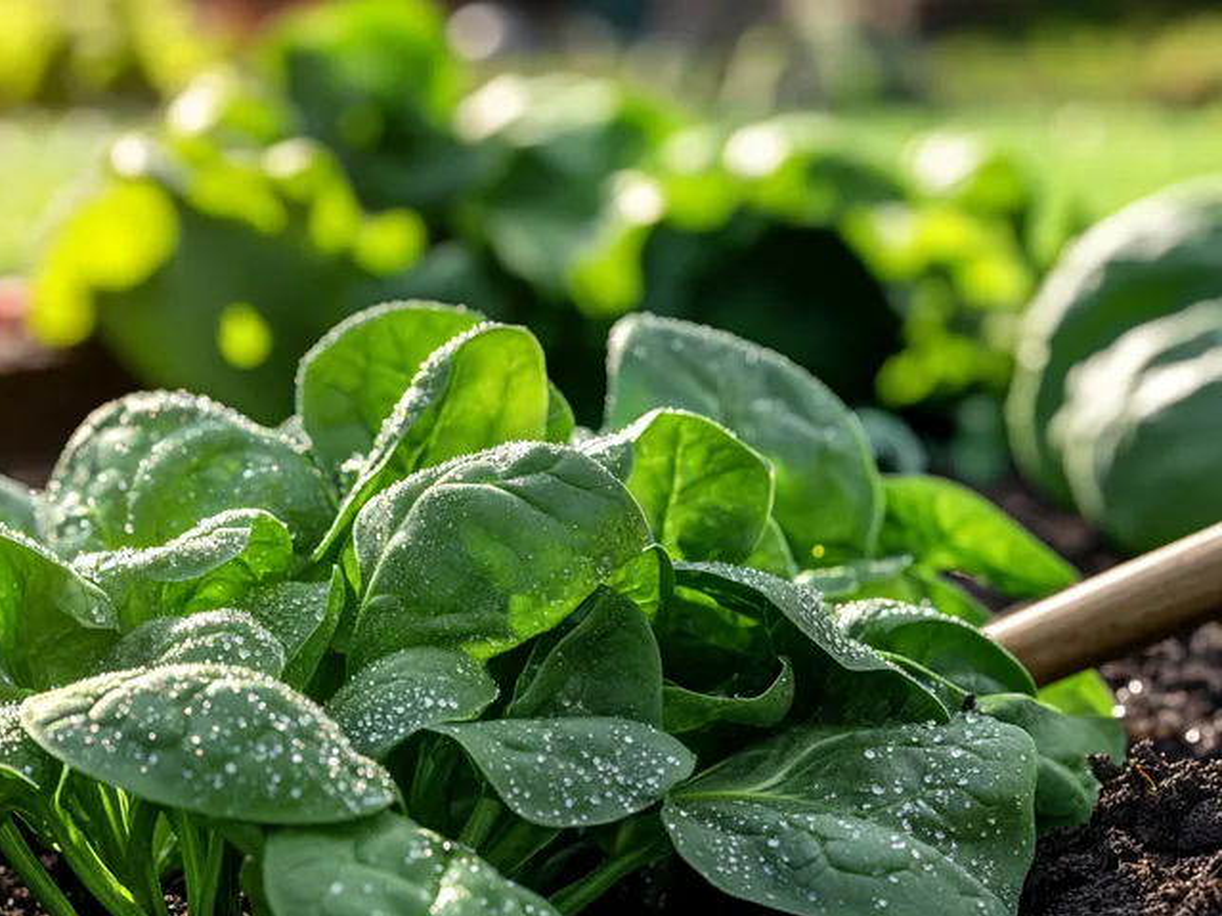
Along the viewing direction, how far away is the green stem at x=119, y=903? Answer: 69.3 centimetres
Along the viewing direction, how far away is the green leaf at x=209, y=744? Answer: 62.0 centimetres
